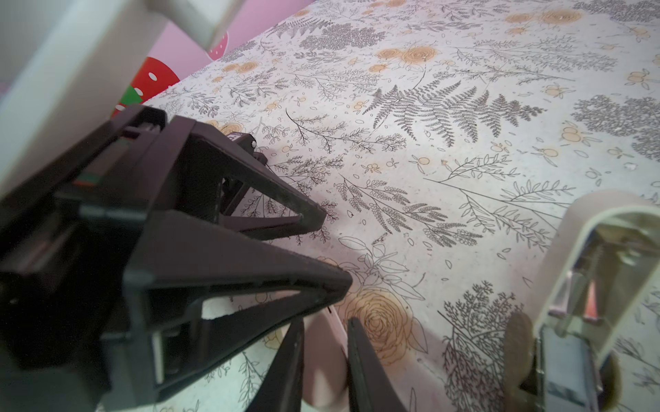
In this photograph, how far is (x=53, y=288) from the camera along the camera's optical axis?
0.05 m

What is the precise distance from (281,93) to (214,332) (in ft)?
0.98

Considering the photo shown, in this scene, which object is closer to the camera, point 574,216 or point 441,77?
point 574,216

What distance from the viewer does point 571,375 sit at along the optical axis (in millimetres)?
87

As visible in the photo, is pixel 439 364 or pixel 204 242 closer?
pixel 204 242

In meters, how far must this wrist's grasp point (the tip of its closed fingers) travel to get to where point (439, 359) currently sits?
0.07

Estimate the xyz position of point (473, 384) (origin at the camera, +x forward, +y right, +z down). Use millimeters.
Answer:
(107, 68, 80)

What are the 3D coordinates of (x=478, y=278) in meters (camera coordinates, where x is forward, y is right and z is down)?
(0.133, 0.088, 0.042)

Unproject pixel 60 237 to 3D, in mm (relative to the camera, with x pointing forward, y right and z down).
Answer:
(54, -62, 8)

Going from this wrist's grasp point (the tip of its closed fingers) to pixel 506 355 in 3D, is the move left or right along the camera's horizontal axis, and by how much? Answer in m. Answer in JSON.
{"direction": "right", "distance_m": 0.085}

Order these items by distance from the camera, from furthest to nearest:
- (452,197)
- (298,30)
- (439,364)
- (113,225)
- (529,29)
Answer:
1. (298,30)
2. (529,29)
3. (452,197)
4. (439,364)
5. (113,225)

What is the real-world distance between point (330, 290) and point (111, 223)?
2.96 inches

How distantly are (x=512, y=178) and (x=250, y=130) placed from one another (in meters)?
0.26

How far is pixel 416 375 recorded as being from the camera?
113mm

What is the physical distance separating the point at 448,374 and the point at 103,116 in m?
0.17

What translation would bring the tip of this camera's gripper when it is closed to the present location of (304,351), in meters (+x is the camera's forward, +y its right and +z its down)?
(-0.003, -0.007, 0.006)

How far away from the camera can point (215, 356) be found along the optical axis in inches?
3.28

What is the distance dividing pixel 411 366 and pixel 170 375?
10.5 cm

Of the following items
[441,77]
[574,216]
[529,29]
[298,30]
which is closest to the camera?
[574,216]

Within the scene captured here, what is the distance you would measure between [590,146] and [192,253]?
25.8cm

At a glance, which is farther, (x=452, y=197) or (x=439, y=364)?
(x=452, y=197)

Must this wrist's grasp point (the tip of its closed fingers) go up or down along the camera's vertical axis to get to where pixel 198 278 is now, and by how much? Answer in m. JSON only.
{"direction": "up", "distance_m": 0.033}

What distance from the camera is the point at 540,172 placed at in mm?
164

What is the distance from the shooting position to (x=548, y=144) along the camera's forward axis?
0.582ft

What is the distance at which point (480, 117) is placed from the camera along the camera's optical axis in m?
0.21

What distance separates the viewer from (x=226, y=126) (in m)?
0.30

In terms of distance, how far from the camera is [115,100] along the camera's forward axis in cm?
7.7
